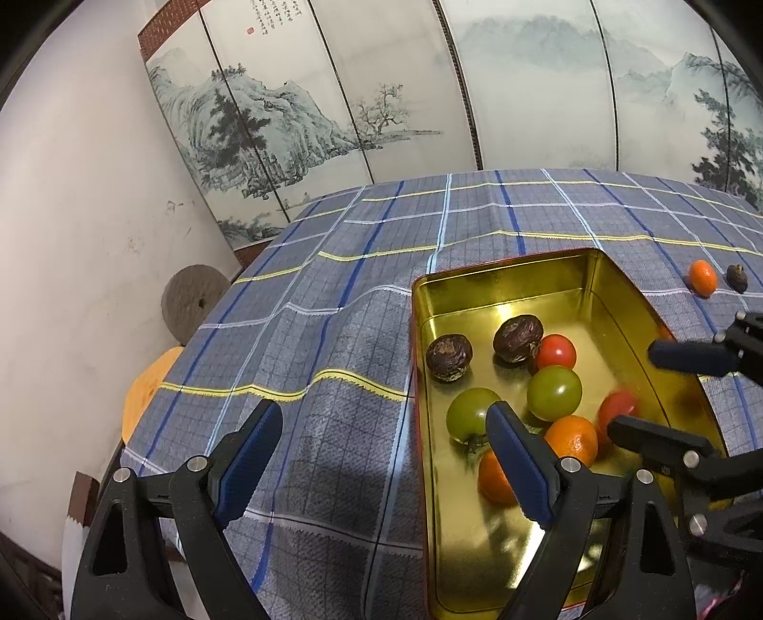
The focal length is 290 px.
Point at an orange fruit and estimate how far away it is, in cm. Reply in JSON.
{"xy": [571, 436], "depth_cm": 12.6}
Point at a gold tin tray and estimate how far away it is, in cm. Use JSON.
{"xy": [480, 545], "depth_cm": 12.3}
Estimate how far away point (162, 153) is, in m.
1.079
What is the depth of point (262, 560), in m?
0.135
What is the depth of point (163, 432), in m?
0.250
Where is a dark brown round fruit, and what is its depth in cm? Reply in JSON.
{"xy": [448, 356], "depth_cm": 20.3}
